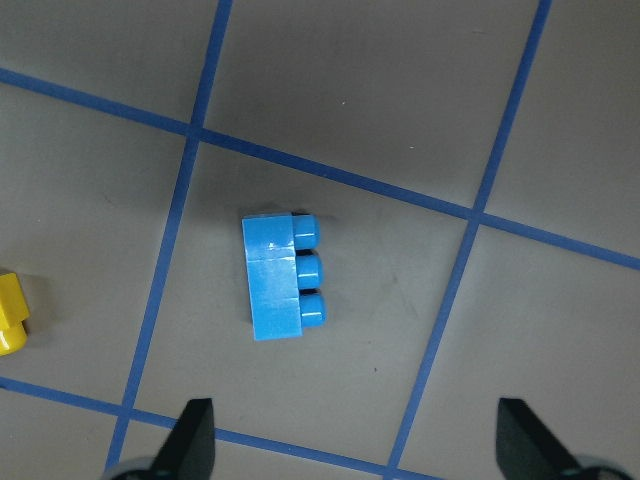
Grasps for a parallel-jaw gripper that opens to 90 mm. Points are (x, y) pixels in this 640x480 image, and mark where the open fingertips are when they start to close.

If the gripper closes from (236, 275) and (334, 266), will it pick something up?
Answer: Yes

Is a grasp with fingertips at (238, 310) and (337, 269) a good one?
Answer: Yes

